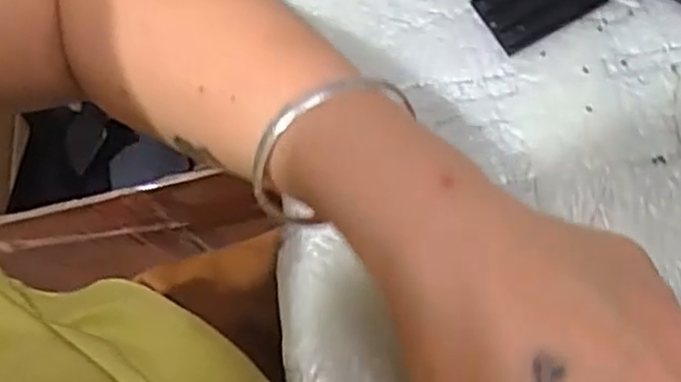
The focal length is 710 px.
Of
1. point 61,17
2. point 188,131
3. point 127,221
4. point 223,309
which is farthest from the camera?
point 127,221

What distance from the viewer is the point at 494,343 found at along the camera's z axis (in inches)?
6.98

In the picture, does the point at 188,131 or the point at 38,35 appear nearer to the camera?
the point at 188,131

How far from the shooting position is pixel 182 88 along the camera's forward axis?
0.787 ft

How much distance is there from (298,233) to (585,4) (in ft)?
0.54

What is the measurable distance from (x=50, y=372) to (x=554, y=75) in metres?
0.22

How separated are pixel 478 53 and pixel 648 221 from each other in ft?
0.35

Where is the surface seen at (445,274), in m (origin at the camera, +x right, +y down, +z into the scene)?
(0.027, 0.021, 0.181)

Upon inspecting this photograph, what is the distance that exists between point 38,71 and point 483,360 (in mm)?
197

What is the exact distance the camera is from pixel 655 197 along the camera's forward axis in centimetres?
27.7

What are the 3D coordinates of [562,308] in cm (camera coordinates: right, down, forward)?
(5.7, 3.0, 17.8)

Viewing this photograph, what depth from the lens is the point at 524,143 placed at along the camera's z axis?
0.29 meters

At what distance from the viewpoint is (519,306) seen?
177 mm

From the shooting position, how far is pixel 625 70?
29.8 cm

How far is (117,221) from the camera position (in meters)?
0.76

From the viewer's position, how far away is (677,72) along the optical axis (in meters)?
0.29

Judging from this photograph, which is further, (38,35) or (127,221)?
(127,221)

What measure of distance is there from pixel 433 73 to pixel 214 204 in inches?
17.50

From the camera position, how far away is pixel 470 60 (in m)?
0.31

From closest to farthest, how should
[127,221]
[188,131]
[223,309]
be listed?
[188,131] → [223,309] → [127,221]

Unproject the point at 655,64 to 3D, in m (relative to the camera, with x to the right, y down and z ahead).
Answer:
(0.139, -0.056, 0.293)

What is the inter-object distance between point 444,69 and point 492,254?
15.1cm
